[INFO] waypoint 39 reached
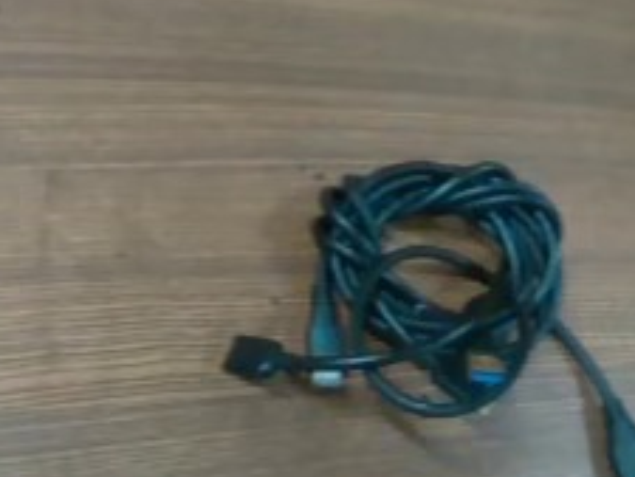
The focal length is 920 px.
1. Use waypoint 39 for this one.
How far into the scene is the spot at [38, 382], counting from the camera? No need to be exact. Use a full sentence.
From the lens, the spot at [38, 382] is about 34 centimetres away.
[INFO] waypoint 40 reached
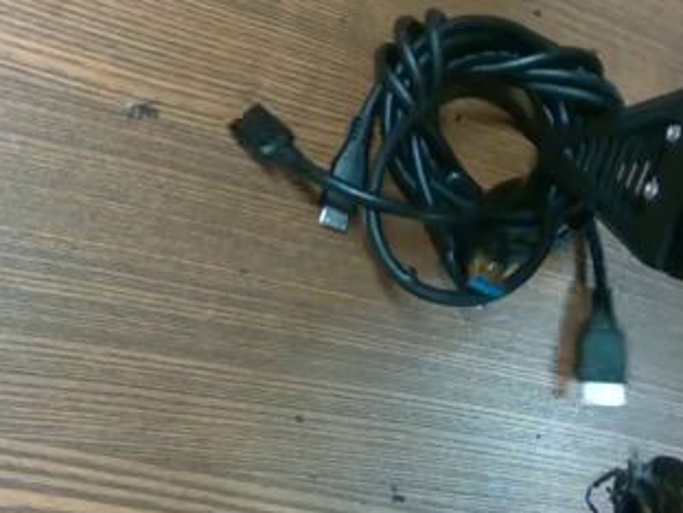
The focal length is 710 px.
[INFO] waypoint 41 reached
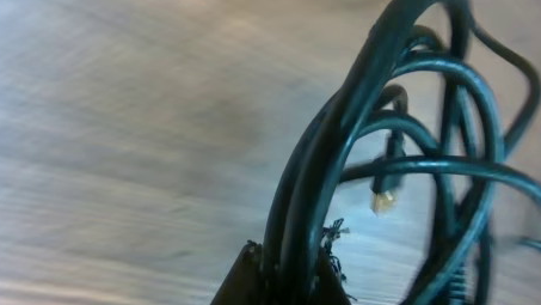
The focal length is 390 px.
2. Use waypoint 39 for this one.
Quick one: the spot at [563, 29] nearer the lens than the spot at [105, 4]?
nope
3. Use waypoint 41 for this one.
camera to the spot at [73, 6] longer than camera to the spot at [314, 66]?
nope
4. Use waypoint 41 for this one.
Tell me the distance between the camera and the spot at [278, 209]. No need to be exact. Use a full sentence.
The distance from the camera to the spot at [278, 209] is 9 centimetres.
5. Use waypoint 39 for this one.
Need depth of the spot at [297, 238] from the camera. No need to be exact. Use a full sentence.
The z-distance from the camera to the spot at [297, 238] is 41 centimetres.
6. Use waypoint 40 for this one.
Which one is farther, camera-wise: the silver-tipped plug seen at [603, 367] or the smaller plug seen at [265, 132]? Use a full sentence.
Between the silver-tipped plug seen at [603, 367] and the smaller plug seen at [265, 132], the more distant from the lens is the silver-tipped plug.
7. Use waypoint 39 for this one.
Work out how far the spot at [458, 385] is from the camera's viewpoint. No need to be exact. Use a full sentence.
Seen from the camera, the spot at [458, 385] lies at a depth of 37 centimetres.
